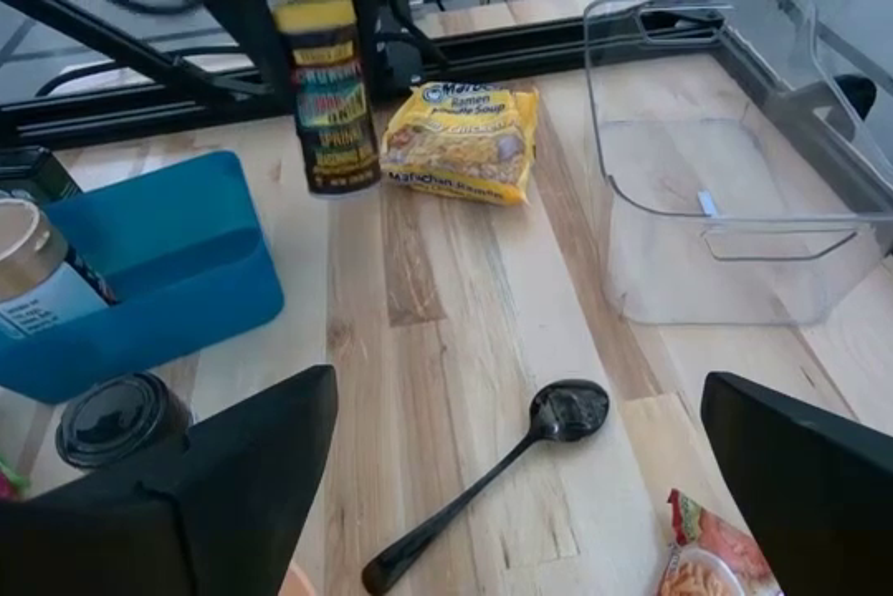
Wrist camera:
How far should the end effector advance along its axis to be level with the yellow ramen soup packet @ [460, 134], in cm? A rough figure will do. ~36 cm
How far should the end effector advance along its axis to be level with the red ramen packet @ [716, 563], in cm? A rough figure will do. ~8 cm
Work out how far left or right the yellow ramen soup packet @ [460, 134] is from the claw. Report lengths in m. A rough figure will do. 0.02 m left
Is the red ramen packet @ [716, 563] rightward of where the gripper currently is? yes
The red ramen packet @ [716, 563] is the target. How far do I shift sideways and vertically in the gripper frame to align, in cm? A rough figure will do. 9 cm right, then 13 cm down
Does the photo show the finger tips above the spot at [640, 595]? yes
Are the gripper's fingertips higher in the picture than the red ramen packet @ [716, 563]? yes
